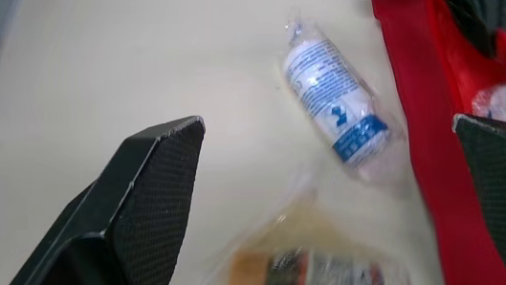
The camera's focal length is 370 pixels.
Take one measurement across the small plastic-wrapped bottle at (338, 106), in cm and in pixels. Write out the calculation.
Physical size ≈ 3.2 cm
Endpoints: (317, 124), (365, 85)
Size in the image = √((365 - 317)² + (124 - 85)²) = 62 px
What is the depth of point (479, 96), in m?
0.19
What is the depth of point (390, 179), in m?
0.18
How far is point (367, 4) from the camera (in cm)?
22.9
